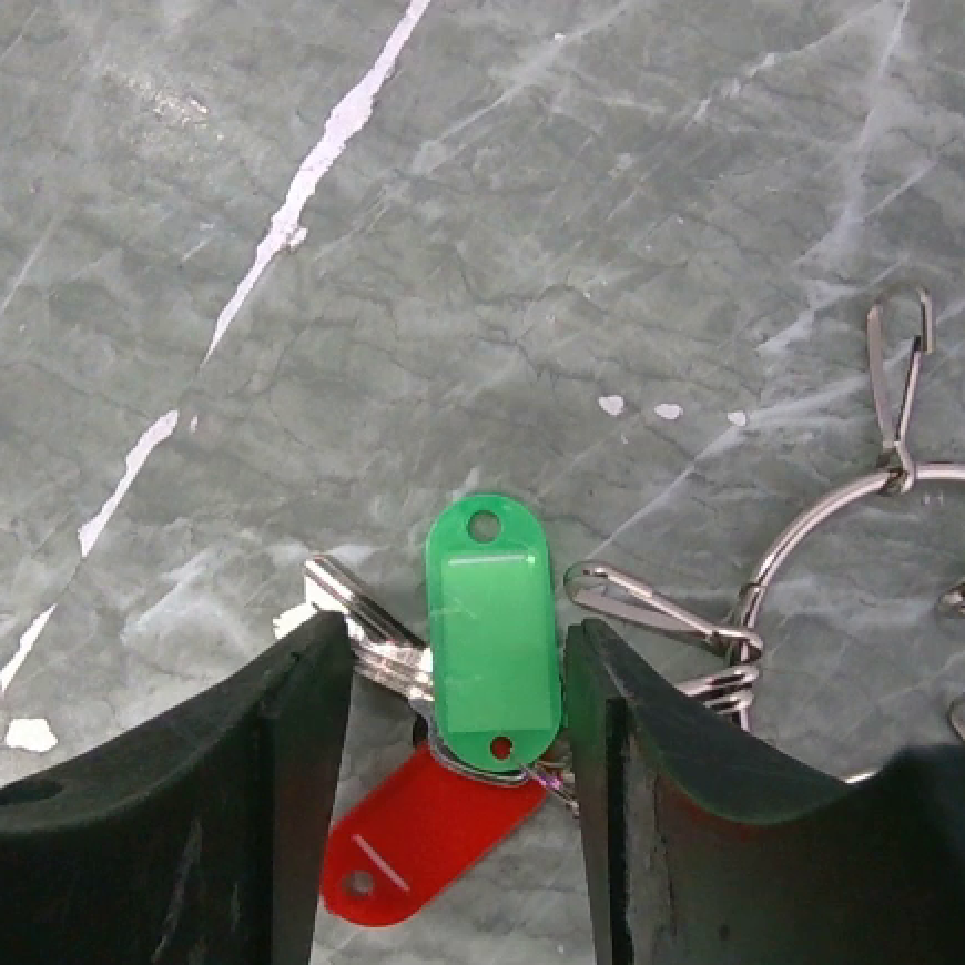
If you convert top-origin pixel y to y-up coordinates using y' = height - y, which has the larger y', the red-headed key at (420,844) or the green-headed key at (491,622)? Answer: the green-headed key
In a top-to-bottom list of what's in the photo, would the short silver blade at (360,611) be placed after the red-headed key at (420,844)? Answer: no
